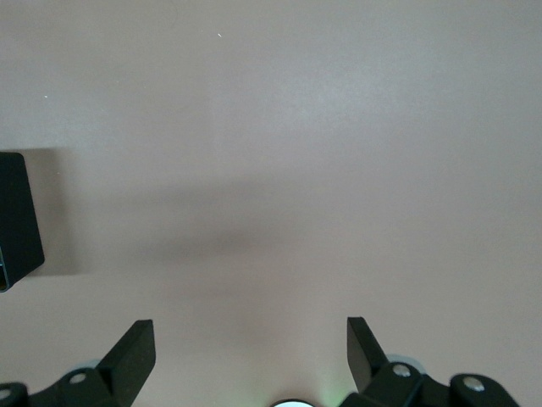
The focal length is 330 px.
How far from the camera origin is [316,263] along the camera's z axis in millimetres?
645

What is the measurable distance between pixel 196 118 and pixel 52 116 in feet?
0.891

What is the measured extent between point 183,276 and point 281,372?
0.969 feet

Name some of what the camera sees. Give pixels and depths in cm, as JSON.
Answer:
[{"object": "box", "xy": [17, 220], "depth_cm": 58.1}]

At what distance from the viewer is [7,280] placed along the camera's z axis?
0.544 metres

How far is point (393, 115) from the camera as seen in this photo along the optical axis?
583mm

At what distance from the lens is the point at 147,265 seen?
65.8 centimetres

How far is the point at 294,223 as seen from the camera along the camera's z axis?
0.630 m

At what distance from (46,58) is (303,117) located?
473mm

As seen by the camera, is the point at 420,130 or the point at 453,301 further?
the point at 453,301

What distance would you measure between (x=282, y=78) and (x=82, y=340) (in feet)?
2.224

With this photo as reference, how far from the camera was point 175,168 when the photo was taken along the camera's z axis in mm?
616

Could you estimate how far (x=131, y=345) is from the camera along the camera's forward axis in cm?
12.5

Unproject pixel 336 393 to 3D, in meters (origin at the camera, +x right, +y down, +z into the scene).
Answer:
(0.138, 0.410, 0.705)

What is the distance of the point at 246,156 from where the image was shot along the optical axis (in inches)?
23.89

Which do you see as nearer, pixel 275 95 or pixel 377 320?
pixel 275 95

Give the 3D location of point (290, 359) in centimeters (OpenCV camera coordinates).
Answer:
(3.6, 32.7, 69.1)

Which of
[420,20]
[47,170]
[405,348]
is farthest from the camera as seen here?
[405,348]
